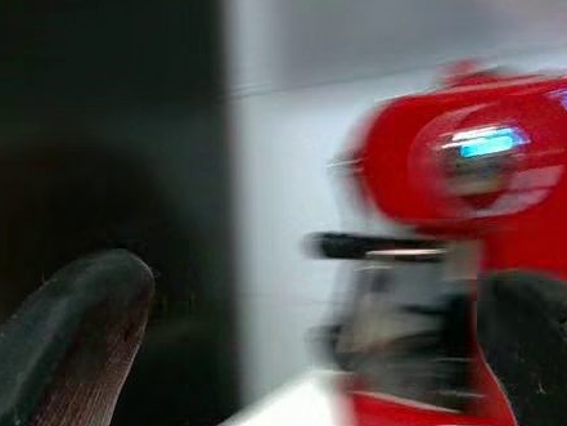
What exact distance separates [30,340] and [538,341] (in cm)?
7.1

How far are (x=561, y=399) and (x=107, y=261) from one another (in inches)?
2.83

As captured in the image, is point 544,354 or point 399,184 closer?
point 544,354

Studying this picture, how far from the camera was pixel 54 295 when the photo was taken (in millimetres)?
71

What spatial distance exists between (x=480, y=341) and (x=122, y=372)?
2.62 inches

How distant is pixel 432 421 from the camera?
0.369m

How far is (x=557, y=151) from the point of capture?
0.311 m

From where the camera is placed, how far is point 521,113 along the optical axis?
1.043 ft

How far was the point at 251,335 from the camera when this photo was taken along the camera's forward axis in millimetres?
751

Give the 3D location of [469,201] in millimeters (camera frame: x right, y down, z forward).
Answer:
(120, -7, 339)

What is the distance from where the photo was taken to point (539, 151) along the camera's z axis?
31.5cm

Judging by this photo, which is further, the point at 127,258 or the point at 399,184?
the point at 399,184

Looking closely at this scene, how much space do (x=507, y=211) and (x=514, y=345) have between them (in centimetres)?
26.5

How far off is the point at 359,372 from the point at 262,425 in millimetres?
97

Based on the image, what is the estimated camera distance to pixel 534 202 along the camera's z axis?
0.321 m

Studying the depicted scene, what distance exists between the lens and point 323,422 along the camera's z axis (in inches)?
17.66

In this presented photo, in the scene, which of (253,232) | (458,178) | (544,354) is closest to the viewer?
(544,354)

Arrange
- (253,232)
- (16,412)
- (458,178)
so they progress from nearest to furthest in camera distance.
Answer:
1. (16,412)
2. (458,178)
3. (253,232)

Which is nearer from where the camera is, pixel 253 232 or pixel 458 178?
pixel 458 178

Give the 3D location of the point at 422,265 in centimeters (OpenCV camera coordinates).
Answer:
(11.5, 4.4, 43.1)

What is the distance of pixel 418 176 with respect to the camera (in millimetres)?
354

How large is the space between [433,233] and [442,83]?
24.8cm

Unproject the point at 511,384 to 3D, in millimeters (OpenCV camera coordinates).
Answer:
(39, 29, 88)
